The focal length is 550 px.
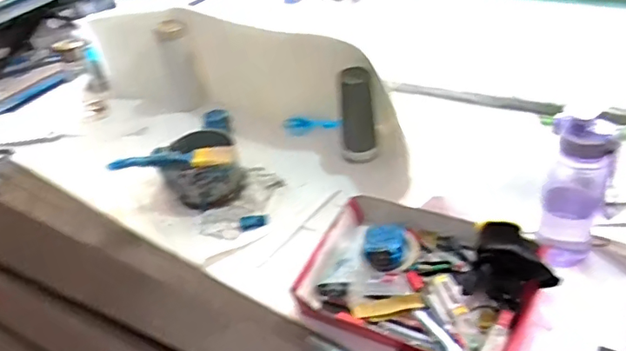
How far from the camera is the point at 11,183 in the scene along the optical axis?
1.147 meters

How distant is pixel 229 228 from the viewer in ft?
3.145

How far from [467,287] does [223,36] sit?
78.9cm

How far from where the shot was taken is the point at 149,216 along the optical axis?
3.324 feet

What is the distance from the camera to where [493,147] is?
1.334 metres

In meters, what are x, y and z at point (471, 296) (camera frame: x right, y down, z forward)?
(0.224, 0.171, 0.772)

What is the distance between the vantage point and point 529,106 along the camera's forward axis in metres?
1.097

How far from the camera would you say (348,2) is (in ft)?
5.931

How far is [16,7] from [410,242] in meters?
1.844

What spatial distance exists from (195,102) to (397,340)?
0.792 metres

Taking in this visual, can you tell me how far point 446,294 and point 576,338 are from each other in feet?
0.578

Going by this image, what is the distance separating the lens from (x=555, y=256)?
83.2 cm

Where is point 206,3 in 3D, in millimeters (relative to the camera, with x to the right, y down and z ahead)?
(-395, -637, 2027)

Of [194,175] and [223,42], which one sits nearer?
[194,175]

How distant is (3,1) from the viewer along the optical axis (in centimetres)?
198.5

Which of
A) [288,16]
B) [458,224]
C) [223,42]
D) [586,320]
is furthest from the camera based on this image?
[288,16]

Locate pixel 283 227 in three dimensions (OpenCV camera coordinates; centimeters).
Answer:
(-5.0, 8.9, 94.2)

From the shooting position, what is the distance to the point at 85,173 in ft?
3.966

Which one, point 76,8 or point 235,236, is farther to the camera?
point 76,8

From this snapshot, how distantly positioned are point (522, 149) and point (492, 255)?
0.530 metres

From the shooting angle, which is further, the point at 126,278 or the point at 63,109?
the point at 63,109

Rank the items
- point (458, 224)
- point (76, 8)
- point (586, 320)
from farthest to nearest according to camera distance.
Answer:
1. point (76, 8)
2. point (458, 224)
3. point (586, 320)

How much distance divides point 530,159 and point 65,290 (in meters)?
0.984
